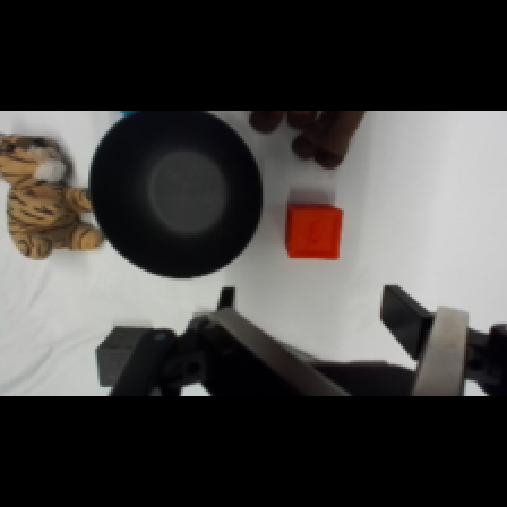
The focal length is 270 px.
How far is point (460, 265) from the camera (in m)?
0.36
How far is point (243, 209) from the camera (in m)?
0.32
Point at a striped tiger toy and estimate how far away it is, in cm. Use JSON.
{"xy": [44, 209], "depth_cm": 27.5}
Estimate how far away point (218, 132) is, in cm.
28.0
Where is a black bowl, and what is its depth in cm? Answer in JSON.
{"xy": [175, 193], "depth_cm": 33.4}
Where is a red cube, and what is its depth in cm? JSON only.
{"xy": [313, 231], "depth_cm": 30.1}
